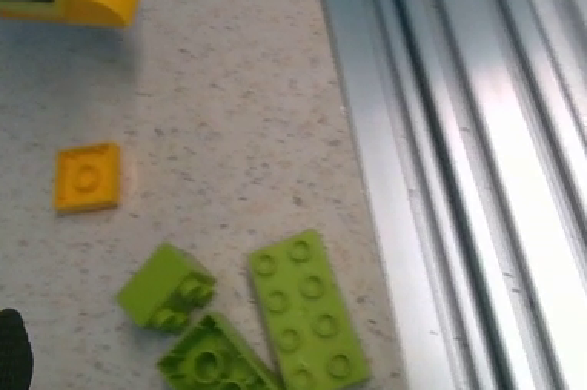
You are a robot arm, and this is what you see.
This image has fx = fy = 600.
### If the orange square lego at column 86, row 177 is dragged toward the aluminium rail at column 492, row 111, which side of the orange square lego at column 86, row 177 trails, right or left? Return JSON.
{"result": "left"}

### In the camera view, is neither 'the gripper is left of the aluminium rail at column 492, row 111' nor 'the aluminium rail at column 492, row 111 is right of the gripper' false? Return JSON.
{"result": "yes"}

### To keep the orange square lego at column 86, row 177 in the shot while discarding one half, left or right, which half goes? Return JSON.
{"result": "right"}

